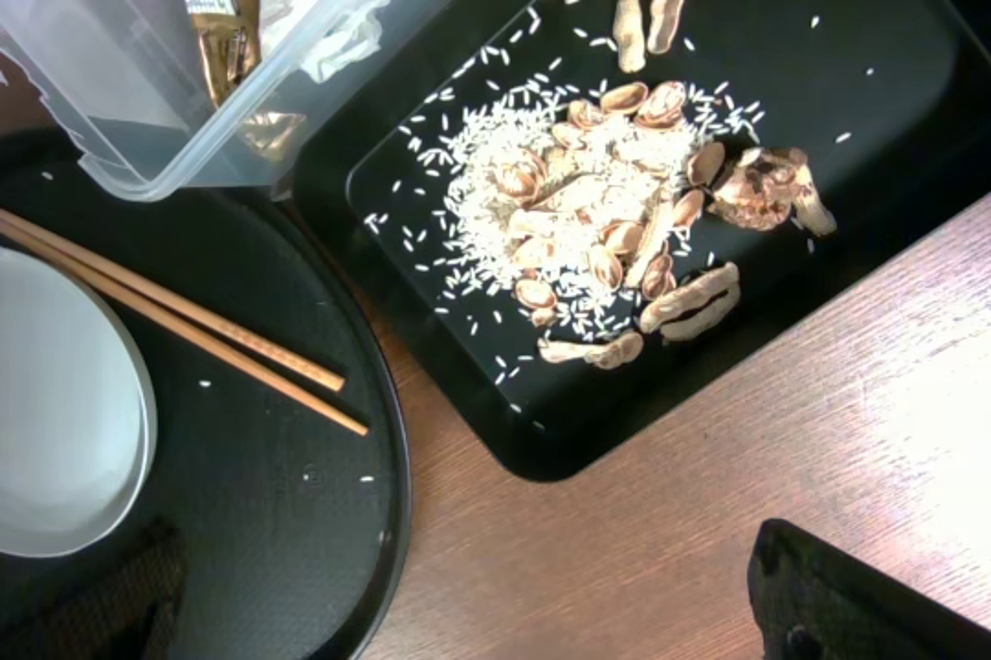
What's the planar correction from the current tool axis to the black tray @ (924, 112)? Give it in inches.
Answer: Shift 7.5 in to the right and 2.0 in up.
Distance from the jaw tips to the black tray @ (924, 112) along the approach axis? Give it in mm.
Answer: Roughly 191 mm ahead of the tips.
